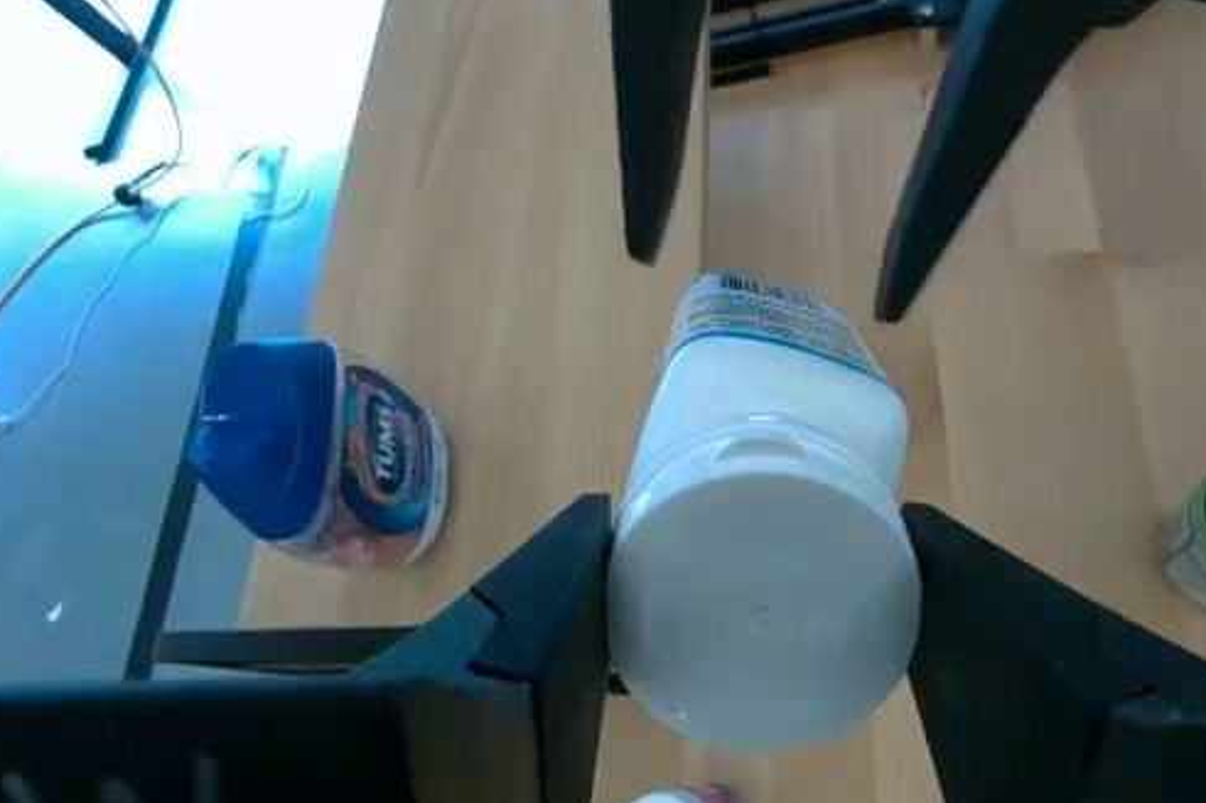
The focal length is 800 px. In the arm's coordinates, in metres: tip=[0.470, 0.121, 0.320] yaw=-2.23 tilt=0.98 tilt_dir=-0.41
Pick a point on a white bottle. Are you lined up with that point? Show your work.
White bottle: at (765, 570)
Going straight down, the gripper lands at: (771, 540)
Error right in the image: about 0.005 m
Error up in the image: about -0.013 m
Image right, in the arm's axes = (cos(yaw), sin(yaw)) = (cos(-2.23), sin(-2.23)) = (-0.612, -0.790)
Image up, in the arm's axes = (-sin(yaw), cos(yaw)) = (0.790, -0.612)
Move = error right * image right + error up * image up = 0.005 * (-0.612, -0.790) + (-0.013) * (0.790, -0.612) = (-0.013, 0.004) m
Goal = tip + move = (0.470, 0.121) + (-0.013, 0.004) = (0.457, 0.125) m
Distance to move = sqrt((-0.013)^2 + 0.004^2) = 0.014 m
Lined up (within 0.02 m)? 0.014 < 0.02, so yes
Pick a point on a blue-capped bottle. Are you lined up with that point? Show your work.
Blue-capped bottle: at (315, 448)
Going straight down, the gripper lands at: (771, 540)
Error right in the image: about -0.156 m
Error up in the image: about 0.076 m
Image right, in the arm's axes = (cos(yaw), sin(yaw)) = (cos(-2.23), sin(-2.23)) = (-0.612, -0.790)
Image up, in the arm's axes = (-sin(yaw), cos(yaw)) = (0.790, -0.612)
Move = error right * image right + error up * image up = -0.156 * (-0.612, -0.790) + 0.076 * (0.790, -0.612) = (0.156, 0.077) m
Goal = tip + move = (0.470, 0.121) + (0.156, 0.077) = (0.626, 0.198) m
Distance to move = sqrt(0.156^2 + 0.077^2) = 0.174 m
Lined up (within 0.02 m)? 0.174 >= 0.02, so no
